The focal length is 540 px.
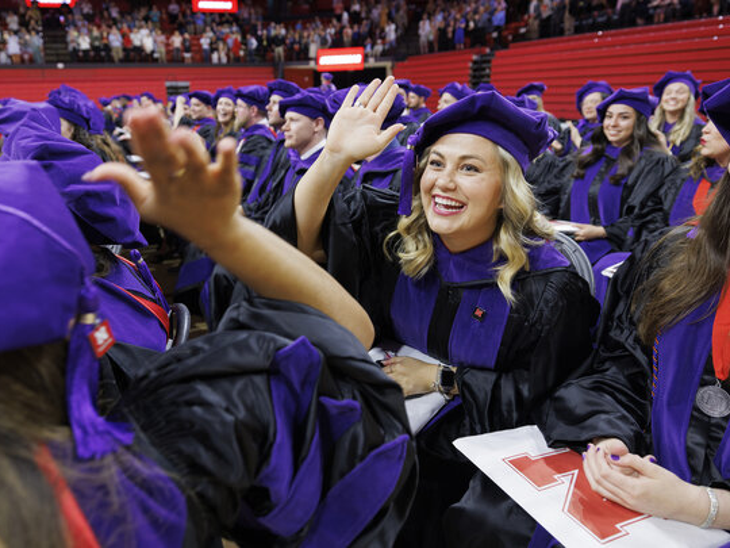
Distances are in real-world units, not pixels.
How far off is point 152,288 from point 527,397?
142 centimetres

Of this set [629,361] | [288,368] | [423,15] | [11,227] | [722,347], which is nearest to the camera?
[11,227]

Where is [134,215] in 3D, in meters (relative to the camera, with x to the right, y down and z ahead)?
(-0.77, -0.19, 1.76)

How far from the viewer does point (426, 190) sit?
2056 millimetres

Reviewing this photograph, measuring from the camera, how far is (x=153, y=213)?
2.46ft

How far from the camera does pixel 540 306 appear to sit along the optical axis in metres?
1.92

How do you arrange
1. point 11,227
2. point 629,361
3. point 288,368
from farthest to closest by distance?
1. point 629,361
2. point 288,368
3. point 11,227

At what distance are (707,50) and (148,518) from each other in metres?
14.1

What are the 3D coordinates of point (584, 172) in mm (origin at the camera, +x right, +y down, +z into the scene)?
(2023, -936, 5079)

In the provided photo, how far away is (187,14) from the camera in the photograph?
24.1 metres

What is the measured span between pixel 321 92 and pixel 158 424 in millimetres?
5161

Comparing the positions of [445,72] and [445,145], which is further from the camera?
[445,72]

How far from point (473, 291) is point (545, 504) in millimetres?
861

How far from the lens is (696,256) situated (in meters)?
1.72

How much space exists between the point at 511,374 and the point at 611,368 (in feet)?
1.08

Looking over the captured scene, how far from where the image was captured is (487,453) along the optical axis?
145 cm

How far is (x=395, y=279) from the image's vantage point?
85.7 inches

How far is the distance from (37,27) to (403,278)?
23.2m

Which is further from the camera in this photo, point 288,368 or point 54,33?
point 54,33

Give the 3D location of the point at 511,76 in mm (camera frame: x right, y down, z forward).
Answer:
(4445, -6005, 16630)

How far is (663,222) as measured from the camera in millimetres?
4379

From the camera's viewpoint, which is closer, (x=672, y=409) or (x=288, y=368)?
(x=288, y=368)

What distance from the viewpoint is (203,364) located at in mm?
826
